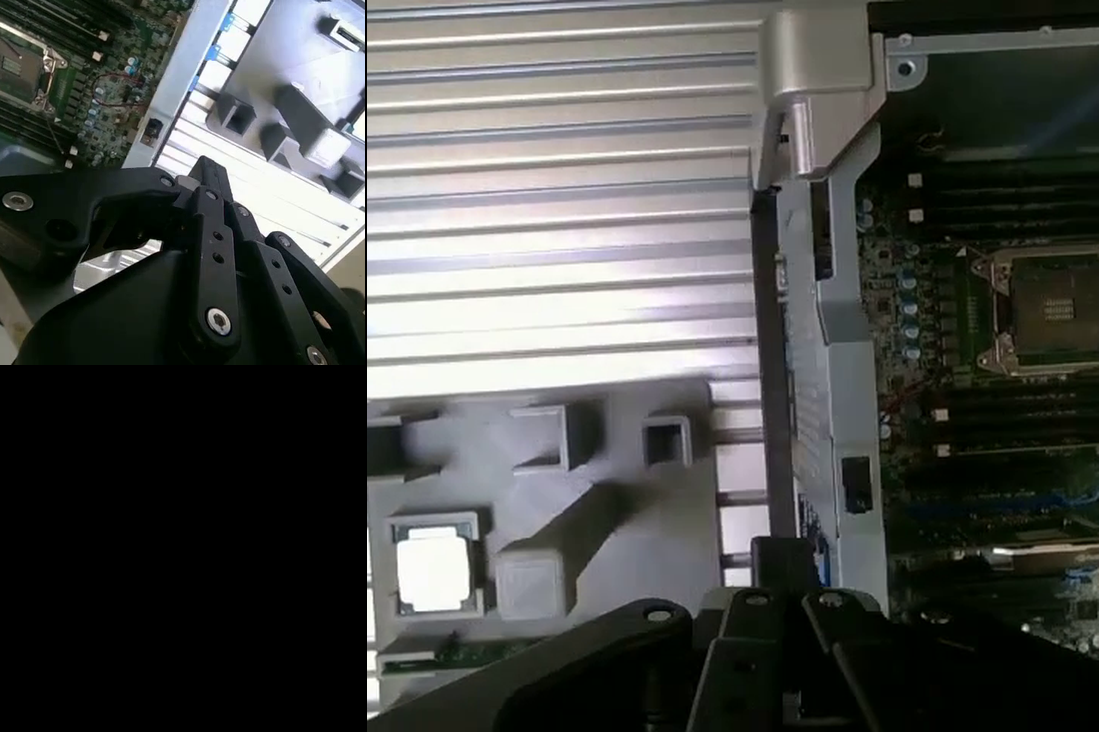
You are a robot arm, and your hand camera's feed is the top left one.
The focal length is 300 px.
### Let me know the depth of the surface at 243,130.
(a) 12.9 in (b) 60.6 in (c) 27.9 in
a

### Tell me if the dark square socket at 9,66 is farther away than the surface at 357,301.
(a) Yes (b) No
b

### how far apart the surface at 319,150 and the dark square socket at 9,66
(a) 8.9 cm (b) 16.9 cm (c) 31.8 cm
c

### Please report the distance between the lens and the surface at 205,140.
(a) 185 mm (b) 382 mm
b

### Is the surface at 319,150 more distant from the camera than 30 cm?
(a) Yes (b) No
b

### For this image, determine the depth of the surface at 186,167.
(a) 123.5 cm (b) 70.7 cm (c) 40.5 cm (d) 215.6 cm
c

